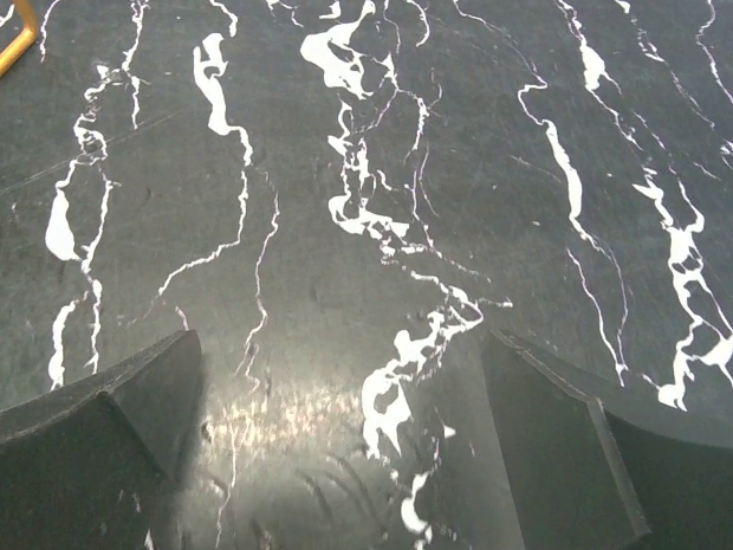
Point (542, 63) vs point (299, 251): is the first one nearer the camera? Yes or no? No.
From this vantage point, how far off is point (538, 403), in m? 0.108 m.
What is the distance between the camera and point (349, 434), in m? 0.163 m.
